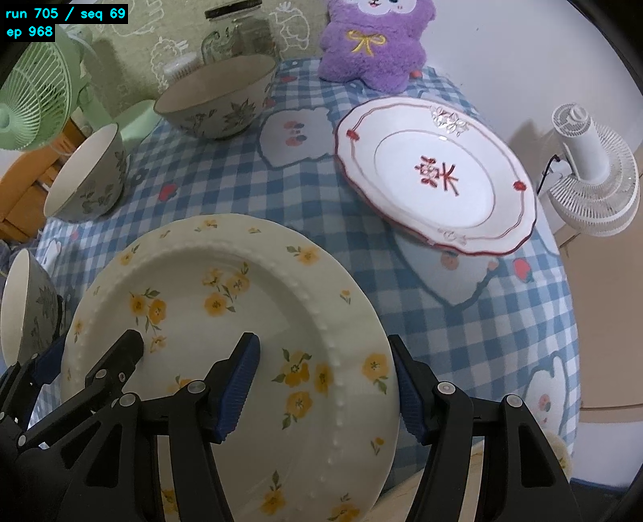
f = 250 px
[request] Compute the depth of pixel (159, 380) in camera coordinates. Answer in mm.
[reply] 120 millimeters
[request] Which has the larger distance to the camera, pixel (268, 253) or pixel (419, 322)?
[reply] pixel (419, 322)
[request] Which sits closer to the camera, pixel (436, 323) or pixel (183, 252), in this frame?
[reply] pixel (183, 252)
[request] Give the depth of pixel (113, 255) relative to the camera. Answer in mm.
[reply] 180 millimeters
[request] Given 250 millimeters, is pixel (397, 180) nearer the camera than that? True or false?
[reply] true
